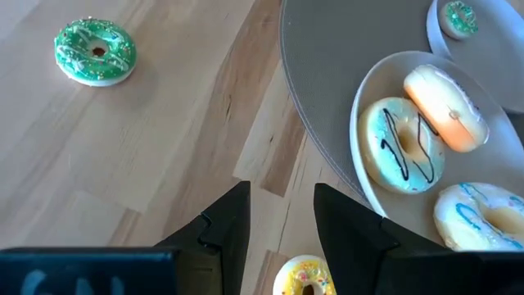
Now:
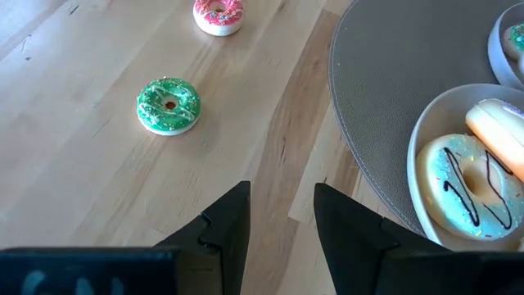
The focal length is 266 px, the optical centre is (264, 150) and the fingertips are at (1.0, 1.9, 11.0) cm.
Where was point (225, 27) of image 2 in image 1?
out of view
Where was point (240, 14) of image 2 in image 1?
out of view
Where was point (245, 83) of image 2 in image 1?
[188, 35]
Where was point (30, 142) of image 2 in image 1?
out of view
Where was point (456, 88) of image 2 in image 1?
[397, 54]
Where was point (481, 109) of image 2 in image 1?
[417, 73]
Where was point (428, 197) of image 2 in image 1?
[367, 154]
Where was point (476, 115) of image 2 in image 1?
[413, 79]
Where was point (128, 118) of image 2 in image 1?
[44, 62]
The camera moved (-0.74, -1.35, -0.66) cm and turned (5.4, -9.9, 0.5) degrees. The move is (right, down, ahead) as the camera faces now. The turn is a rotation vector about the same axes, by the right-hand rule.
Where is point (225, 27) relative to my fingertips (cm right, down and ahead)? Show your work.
Same point in image 1: out of view, so can't triangulate
Depth by eye ≈ 24.7 cm
Right of the camera ≈ -3.6 cm
Down from the camera ≈ -11.6 cm
From the fingertips = (right, down, depth) − fingertips = (-3.6, -11.6, 24.7) − (1.0, 1.9, 11.0) = (-4.6, -13.5, 13.7) cm
Between the fingers? no
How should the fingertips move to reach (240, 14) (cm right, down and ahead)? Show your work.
Same point in image 1: out of view, so can't triangulate
Depth by eye ≈ 25.2 cm
Right of the camera = (x − centre x) × depth / focal length = (240 − 264) × 25.2 / 266 = -2.3 cm
Down from the camera = (y − centre y) × depth / focal length = (14 − 150) × 25.2 / 266 = -12.9 cm
From the fingertips = (right, down, depth) − fingertips = (-2.3, -12.9, 25.2) − (1.0, 1.9, 11.0) = (-3.3, -14.8, 14.2) cm
Between the fingers? no
